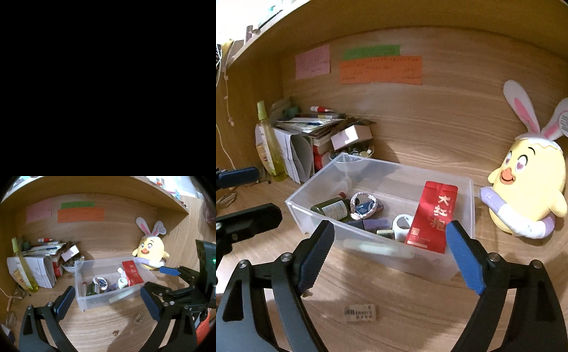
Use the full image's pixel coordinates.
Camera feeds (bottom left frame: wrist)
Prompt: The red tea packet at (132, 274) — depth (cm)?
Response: Depth: 30.4 cm.

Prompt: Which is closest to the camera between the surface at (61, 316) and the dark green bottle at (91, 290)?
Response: The surface at (61, 316), it seems.

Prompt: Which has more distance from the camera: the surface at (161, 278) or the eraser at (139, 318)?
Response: Probably the surface at (161, 278).

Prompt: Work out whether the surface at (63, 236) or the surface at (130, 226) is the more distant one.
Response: I think the surface at (130, 226).

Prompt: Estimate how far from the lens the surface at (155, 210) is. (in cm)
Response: 35.6 cm.

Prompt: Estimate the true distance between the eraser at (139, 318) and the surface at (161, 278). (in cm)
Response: roughly 25.4 cm

